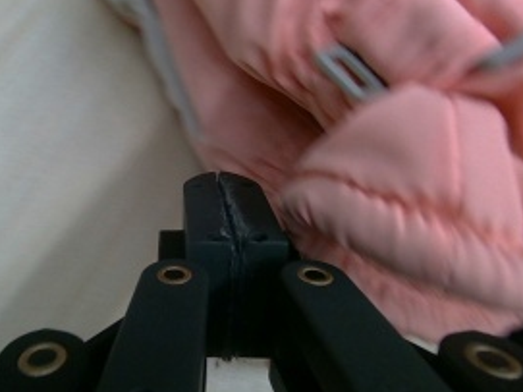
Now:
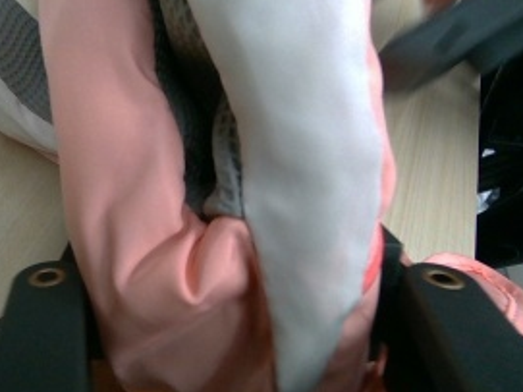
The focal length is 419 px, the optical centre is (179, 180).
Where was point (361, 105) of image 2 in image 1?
moved
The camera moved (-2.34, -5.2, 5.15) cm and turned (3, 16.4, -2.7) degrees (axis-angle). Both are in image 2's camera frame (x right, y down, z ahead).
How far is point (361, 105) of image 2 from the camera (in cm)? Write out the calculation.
Match in image 1: it moved, so can't triangulate
Estimated depth ≈ 5.7 cm
